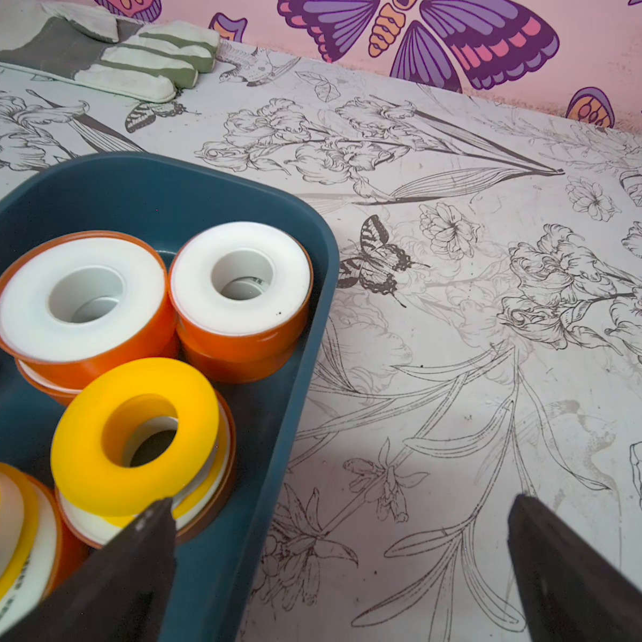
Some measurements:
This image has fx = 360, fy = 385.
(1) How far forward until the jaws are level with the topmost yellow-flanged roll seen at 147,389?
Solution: 58 mm
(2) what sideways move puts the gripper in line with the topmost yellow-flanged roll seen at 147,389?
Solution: left by 83 mm
